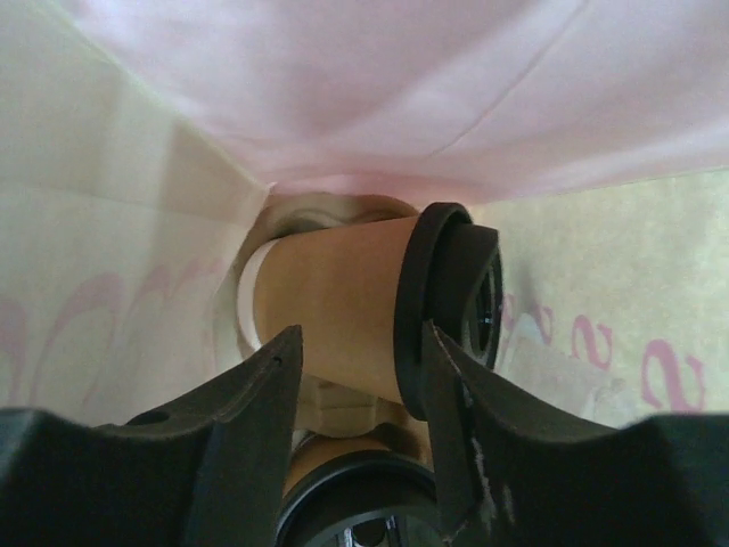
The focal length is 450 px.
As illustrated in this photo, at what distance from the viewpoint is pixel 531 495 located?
5.6cm

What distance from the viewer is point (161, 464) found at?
0.049 meters

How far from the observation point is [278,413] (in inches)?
4.36

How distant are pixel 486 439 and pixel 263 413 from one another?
48 mm

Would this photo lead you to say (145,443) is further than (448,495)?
No

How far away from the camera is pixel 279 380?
0.112m

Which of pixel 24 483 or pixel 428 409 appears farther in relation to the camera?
pixel 428 409

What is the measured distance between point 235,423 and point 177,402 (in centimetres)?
1.7

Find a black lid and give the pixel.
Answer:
(412, 308)

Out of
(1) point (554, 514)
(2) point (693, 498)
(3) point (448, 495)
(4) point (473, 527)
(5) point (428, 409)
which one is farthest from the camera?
(5) point (428, 409)

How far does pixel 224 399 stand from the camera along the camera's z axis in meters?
0.086

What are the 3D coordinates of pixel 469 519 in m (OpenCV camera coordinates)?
(0.019, 0.045, 0.082)

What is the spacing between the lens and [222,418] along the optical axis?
7.4 centimetres

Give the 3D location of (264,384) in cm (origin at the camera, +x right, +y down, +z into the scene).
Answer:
(-2.1, 2.3, 9.6)

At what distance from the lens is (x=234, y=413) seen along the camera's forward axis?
0.078 m

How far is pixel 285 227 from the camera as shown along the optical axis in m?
0.256

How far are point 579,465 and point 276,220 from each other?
0.227 metres

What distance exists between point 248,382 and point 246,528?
0.091ft
